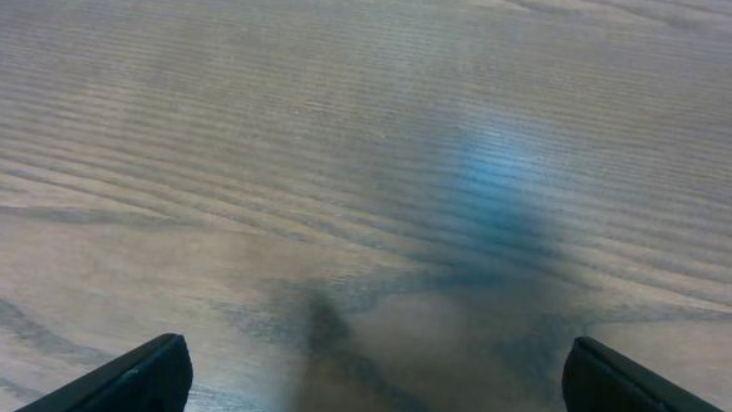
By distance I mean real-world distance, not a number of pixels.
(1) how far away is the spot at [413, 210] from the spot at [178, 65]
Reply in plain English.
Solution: It comes to 16.5 centimeters.
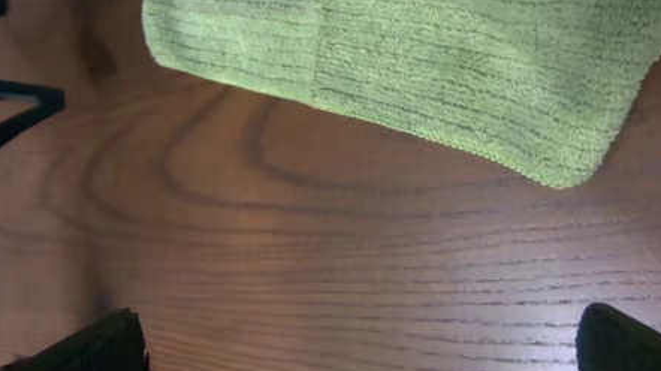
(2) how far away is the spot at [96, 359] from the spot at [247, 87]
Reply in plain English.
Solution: It comes to 20.5 centimeters.
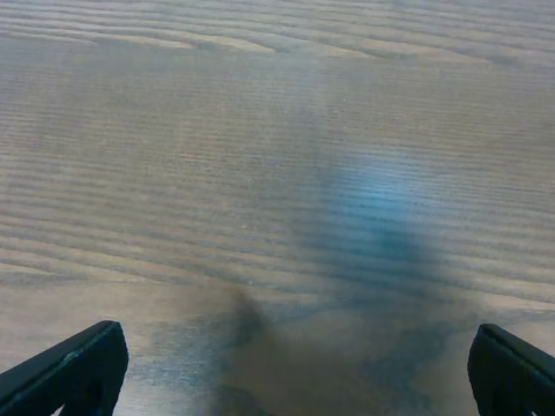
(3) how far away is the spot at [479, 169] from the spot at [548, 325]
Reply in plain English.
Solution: It comes to 9.3 centimeters.
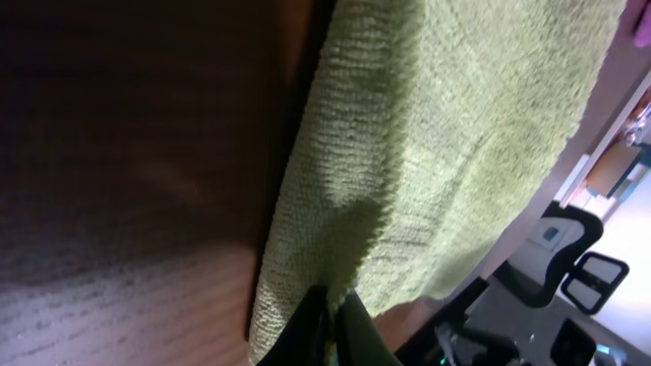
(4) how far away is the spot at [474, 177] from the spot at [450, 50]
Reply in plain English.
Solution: It comes to 9.8 centimeters.
